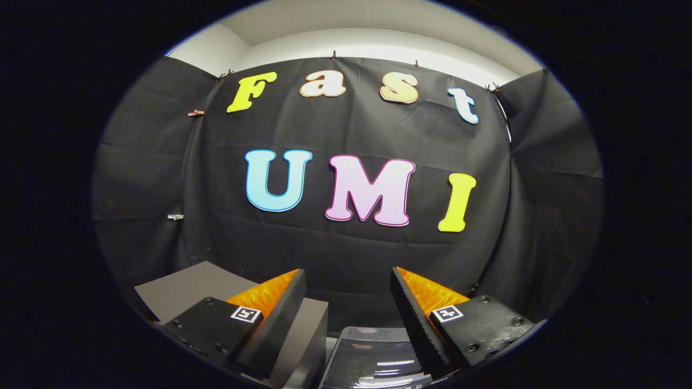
### Measure the straight-line distance from the point at [408, 138] to the point at [475, 247]. Measure in meters. Roughly is fine. Tell me briefly.
About 0.57 meters apart.

### How far apart are the point at [326, 92] and the point at [384, 267] in real space, point to point? Measure in meters. Roughly is fine. Tell me briefly.
About 0.78 meters, straight-line.

### Please give distance of the point at [380, 310] from the point at [319, 192]. Measure in meters. Roughly is fine. Tell me briefly.
Around 0.63 meters, point to point.

### Please report the distance between the lens and the point at [220, 260]. Measure in meters. Roughly is fine. Tell me briefly.
Its depth is about 0.64 meters.

### Please report the distance between the lens and the point at [408, 138]. Measure in meters. Roughly is fine. Tell me briefly.
Looks like 0.55 meters.

